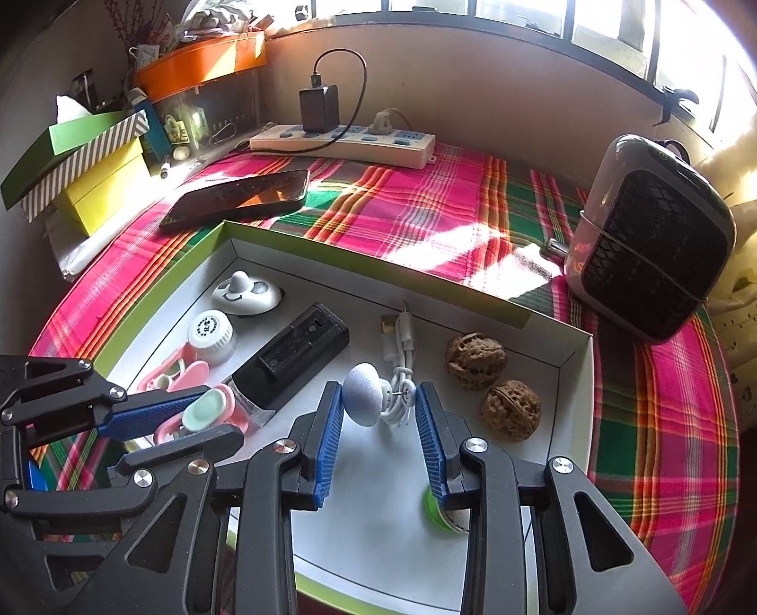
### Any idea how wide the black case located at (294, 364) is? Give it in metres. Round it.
About 0.03 m, judging by the image.

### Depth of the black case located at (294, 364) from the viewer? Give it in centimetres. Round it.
Around 13 cm.

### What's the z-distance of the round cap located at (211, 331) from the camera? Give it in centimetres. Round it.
Maybe 14 cm.

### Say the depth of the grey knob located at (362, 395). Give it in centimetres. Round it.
Roughly 11 cm from the viewpoint.

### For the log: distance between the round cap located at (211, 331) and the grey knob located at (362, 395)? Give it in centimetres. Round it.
I get 9 cm.

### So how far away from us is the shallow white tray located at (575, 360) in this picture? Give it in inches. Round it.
Roughly 5 in.

